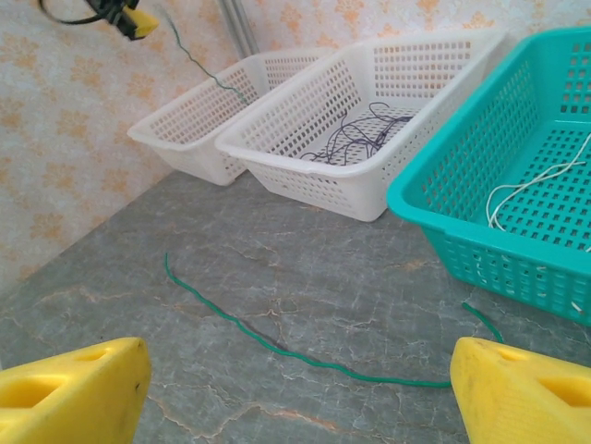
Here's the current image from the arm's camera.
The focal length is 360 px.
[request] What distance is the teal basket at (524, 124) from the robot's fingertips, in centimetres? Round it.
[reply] 44
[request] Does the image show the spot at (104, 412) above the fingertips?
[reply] no
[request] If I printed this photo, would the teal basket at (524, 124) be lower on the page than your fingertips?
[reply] no
